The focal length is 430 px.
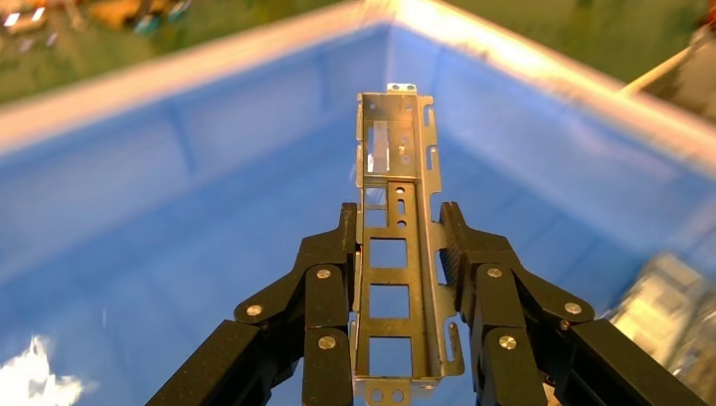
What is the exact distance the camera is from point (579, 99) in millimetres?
444

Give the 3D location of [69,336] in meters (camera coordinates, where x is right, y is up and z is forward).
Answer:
(-0.159, -0.074, 0.241)

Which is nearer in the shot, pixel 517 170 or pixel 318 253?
pixel 318 253

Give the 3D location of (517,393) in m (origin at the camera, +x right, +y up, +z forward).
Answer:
(0.030, -0.036, 0.079)

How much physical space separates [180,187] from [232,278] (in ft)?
0.291

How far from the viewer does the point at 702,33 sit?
3.405ft

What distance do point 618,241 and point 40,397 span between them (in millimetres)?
357

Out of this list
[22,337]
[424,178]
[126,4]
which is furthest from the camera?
[126,4]

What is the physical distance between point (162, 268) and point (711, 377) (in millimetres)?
312

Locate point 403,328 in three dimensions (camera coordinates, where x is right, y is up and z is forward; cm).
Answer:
(1.5, -4.2, 14.2)

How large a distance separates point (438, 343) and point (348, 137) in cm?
26.0

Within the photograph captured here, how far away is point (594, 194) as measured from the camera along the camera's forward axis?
0.993ft

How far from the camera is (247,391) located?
0.096m

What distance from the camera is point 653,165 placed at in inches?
10.53

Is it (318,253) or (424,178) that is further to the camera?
(424,178)

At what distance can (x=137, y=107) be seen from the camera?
0.281 m

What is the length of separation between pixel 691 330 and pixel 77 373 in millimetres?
330

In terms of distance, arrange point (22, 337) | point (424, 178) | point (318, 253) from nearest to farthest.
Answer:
1. point (318, 253)
2. point (424, 178)
3. point (22, 337)

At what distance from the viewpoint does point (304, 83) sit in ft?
1.187

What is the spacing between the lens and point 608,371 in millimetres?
87

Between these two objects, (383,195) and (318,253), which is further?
(383,195)

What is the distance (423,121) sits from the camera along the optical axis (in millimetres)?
188

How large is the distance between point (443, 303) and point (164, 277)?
0.645 ft
